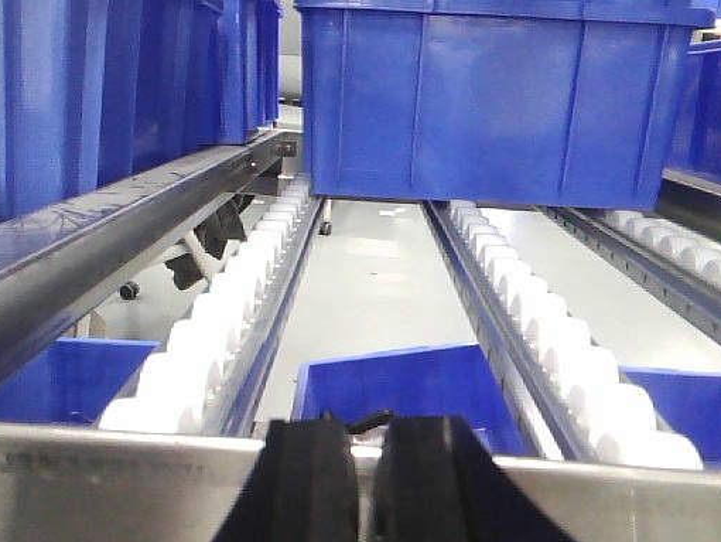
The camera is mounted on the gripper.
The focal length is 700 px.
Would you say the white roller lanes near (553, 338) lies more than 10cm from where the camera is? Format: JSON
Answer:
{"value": true}
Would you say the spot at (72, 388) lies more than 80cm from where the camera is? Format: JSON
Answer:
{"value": true}
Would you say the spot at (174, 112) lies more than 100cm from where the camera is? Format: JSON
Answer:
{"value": false}
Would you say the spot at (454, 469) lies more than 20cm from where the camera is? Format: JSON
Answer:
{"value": false}
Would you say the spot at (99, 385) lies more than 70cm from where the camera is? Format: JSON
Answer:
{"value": true}
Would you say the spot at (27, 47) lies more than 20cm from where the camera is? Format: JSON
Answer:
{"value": true}
